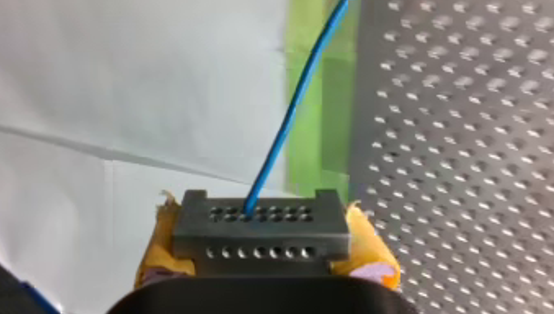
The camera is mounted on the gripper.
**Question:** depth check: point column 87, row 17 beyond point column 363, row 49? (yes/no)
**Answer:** Yes.

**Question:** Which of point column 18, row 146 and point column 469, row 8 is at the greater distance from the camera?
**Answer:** Point column 18, row 146.

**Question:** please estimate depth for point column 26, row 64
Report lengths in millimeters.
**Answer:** Roughly 439 mm.

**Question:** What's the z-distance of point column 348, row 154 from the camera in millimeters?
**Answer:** Roughly 382 mm.

